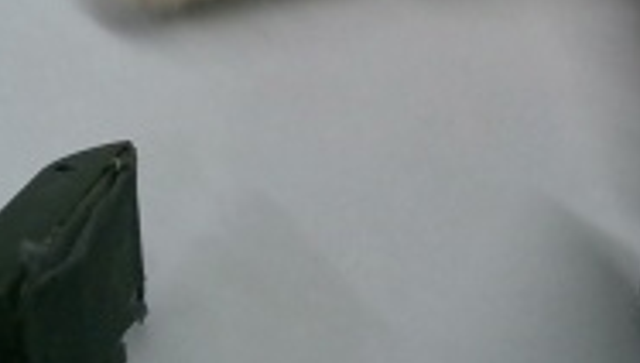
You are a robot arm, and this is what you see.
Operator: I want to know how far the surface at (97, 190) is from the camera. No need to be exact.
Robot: 8 cm
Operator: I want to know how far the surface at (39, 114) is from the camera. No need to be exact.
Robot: 13 cm
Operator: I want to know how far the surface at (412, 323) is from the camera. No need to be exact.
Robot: 11 cm
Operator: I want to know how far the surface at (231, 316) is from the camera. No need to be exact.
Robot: 11 cm
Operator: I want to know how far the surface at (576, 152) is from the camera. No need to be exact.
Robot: 13 cm
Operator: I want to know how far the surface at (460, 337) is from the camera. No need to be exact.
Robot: 11 cm
